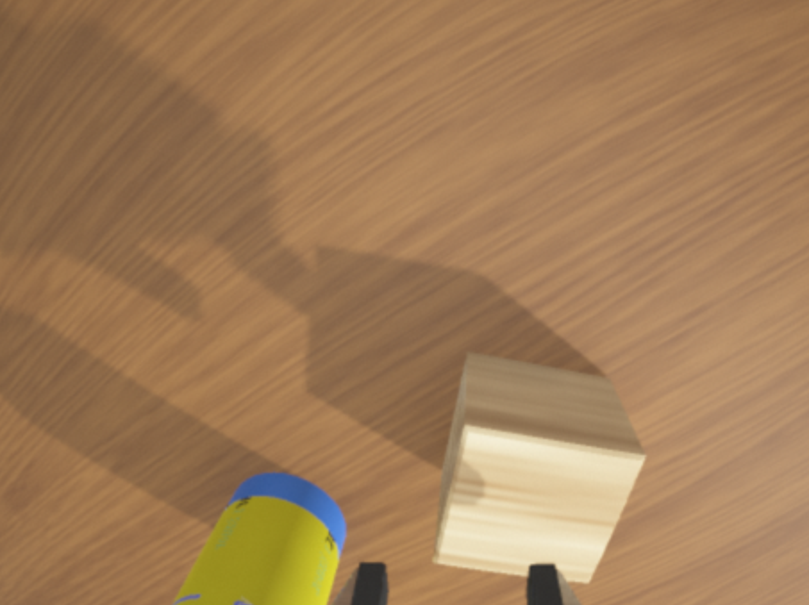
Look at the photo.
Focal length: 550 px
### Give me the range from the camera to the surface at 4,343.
Roughly 7.3 inches from the viewpoint.

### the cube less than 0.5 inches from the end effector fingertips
No.

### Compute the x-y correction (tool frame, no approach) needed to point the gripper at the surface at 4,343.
Shift 7.7 inches to the left and 1.5 inches up.

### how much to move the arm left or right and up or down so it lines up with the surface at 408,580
The move is 0.8 inches to the left and 2.8 inches down.

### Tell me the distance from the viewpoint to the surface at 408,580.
8.9 inches from the camera.

